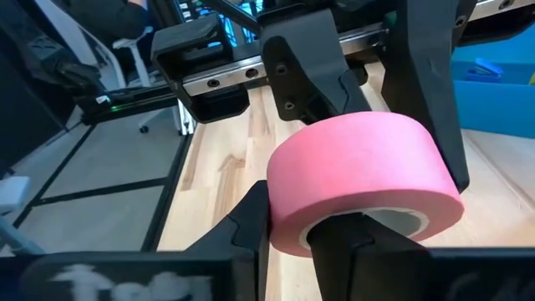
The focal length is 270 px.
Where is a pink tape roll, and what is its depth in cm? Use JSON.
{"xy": [359, 164], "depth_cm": 6.9}
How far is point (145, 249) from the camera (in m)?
0.310
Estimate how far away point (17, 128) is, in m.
2.369
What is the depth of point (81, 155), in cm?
232.6
